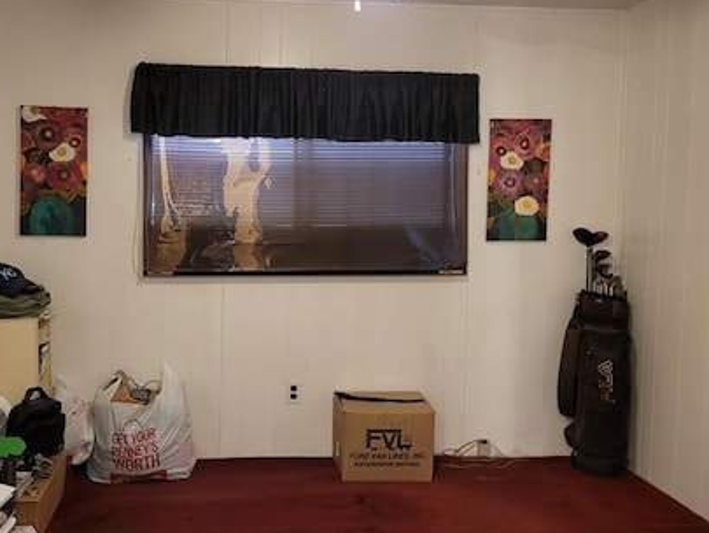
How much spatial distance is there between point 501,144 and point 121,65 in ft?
6.85

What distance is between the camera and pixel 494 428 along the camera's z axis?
4164 mm

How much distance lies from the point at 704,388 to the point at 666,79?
1512 mm

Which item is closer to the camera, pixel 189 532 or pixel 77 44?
pixel 189 532

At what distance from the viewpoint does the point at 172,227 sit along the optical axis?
147 inches

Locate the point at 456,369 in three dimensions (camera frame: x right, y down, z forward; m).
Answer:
(0.56, 0.57, 4.11)

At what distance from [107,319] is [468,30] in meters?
2.50

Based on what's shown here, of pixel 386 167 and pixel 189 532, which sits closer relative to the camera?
pixel 189 532

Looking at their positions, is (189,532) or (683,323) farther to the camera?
(683,323)

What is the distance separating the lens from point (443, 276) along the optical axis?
4046mm

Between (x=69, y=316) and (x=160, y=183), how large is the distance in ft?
2.80

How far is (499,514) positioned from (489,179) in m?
1.74

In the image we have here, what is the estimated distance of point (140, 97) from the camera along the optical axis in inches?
141

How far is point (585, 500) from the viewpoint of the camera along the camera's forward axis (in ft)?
11.9

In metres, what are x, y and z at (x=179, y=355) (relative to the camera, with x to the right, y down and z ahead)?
(-0.94, 0.47, 3.82)

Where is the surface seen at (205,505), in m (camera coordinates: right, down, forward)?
(-0.69, 1.11, 3.32)

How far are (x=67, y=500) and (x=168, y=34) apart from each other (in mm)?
2368

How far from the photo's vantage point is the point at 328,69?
12.6ft

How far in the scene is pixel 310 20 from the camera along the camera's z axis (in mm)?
3821

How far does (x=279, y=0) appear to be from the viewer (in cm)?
376

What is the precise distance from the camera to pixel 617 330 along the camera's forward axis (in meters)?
3.92
